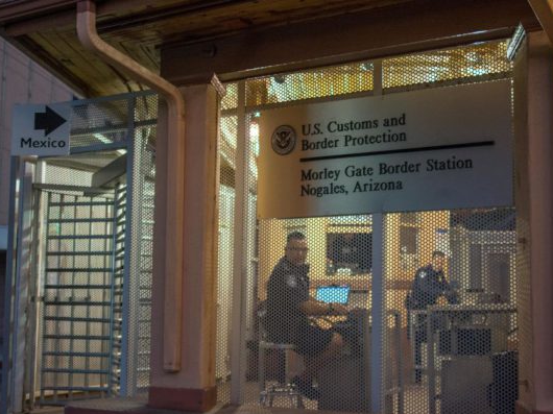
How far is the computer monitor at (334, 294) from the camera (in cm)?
580.5
